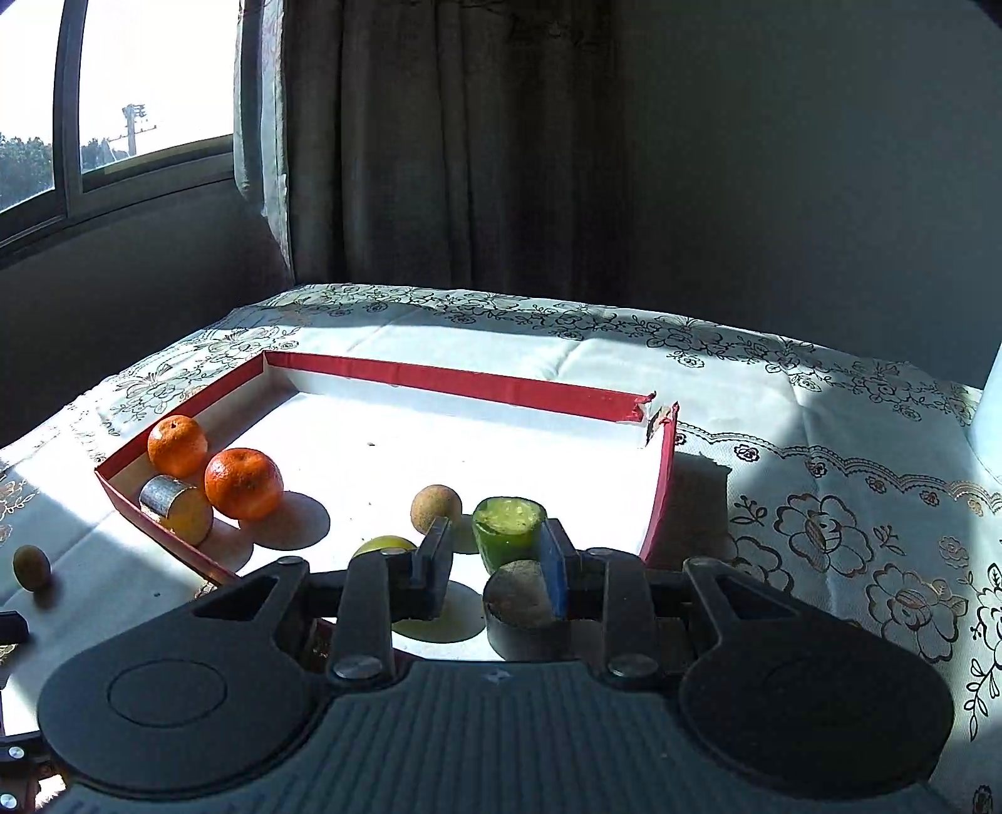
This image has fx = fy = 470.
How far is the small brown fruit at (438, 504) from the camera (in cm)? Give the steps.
Actual span ~ 2.5 cm
Endpoints: (410, 516), (459, 497)
Apparent span = sqrt((459 - 410)**2 + (516 - 497)**2) = 53 px
Depth = focal length * actual span / apparent span = 470 * 2.5 / 53 = 22.2 cm
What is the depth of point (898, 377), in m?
0.377
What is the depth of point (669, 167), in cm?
99.5
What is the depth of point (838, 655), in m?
0.048
